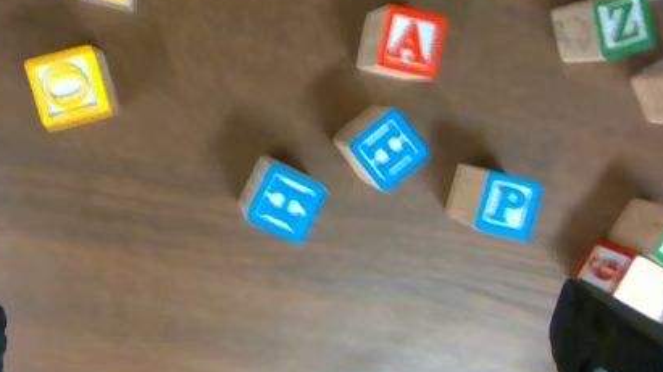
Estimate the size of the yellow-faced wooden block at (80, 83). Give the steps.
Actual size ~ 3.3 cm
Endpoints: (35, 97), (109, 76)
Size in pixels = sqrt((109 - 35)**2 + (97 - 76)**2) = 77 px
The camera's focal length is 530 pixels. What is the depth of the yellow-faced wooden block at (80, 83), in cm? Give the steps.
Distance = focal length * actual size / size in pixels = 530 * 3.3 / 77 = 22.7 cm
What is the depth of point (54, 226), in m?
0.265
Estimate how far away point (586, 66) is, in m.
0.295
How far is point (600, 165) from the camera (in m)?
0.302
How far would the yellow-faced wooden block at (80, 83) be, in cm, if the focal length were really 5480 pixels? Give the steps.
Distance = focal length * actual size / size in pixels = 5480 * 3.3 / 77 = 234.9 cm
